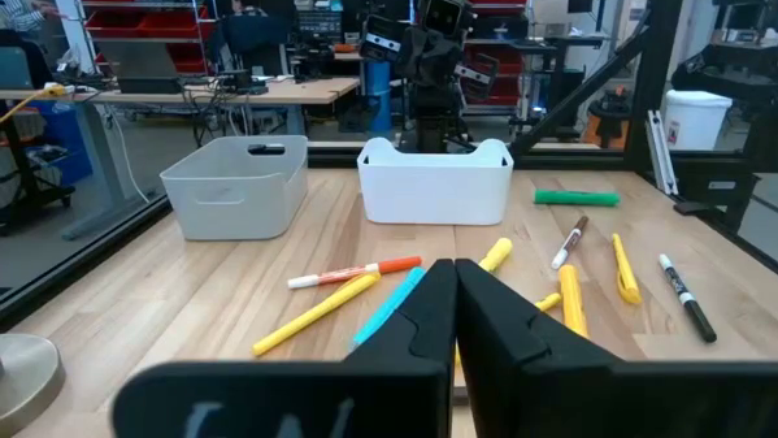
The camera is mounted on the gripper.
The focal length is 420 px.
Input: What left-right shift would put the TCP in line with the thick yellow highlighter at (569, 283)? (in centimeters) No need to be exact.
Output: right: 13
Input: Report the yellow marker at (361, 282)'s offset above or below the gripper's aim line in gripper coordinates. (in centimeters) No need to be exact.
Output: down: 15
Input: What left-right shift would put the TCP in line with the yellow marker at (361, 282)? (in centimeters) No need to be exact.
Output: left: 7
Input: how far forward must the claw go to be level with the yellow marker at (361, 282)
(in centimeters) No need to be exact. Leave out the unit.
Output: 26
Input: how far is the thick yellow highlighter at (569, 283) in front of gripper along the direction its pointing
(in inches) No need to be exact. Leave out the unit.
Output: 10
